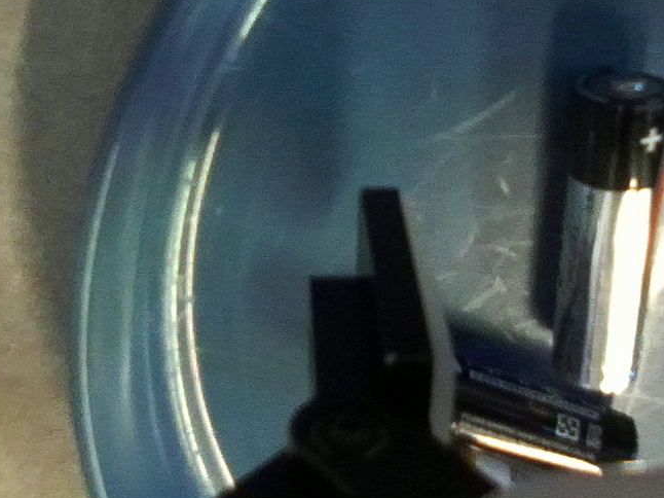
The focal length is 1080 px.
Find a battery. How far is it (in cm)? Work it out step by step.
Position in the image: (619, 102)
Endpoints: (562, 225), (653, 237)
Size in the image = sqrt((653 - 562)^2 + (237 - 225)^2) = 92 px
Actual size: about 1.4 cm
Distance from the camera = focal length * actual size / size in the image = 1080 * 1.4 / 92 = 16.4 cm
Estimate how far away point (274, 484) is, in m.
0.106
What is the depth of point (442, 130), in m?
0.164
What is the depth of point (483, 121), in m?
0.164
